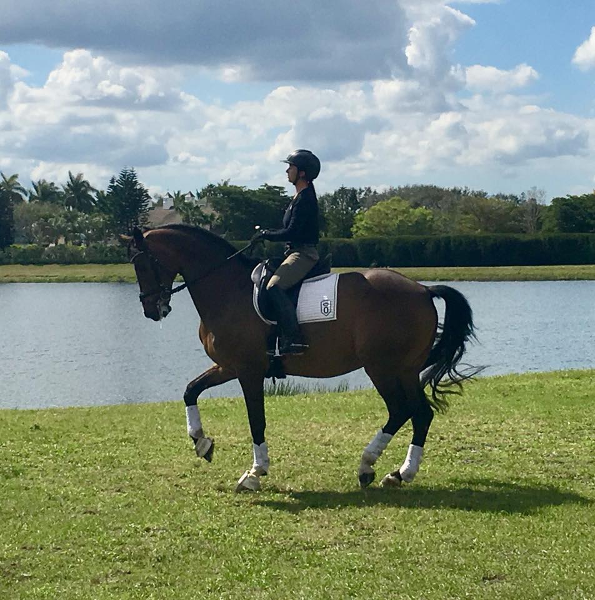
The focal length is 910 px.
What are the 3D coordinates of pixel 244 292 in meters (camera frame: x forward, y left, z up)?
(9.24, 0.54, 0.08)

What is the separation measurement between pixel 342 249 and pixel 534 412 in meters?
59.9

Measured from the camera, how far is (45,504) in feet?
26.3

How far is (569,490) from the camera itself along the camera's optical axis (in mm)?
8227

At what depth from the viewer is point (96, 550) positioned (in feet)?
21.8

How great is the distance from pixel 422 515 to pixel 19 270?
75.7 m

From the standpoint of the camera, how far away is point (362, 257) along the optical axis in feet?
235

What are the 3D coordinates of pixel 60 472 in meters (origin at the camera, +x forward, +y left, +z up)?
(9.25, 2.41, -1.75)

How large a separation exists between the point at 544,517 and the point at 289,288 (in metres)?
3.24

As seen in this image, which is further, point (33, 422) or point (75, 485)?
point (33, 422)

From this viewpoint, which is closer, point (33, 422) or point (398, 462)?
point (398, 462)

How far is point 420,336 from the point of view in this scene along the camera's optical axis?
888 centimetres

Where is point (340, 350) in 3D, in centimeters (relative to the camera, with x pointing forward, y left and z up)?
(901, -42, -50)

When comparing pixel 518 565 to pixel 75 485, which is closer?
pixel 518 565

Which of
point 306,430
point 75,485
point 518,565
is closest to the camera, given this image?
point 518,565

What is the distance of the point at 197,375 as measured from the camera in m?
22.7

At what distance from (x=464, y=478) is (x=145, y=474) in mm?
3172

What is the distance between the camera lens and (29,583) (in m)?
6.00

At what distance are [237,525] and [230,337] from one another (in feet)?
7.53

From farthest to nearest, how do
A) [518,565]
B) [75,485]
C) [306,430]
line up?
[306,430] > [75,485] > [518,565]

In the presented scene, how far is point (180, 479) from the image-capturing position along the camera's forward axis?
8930 millimetres

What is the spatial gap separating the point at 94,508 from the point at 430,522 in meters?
2.88

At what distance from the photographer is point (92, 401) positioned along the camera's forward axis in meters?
19.7
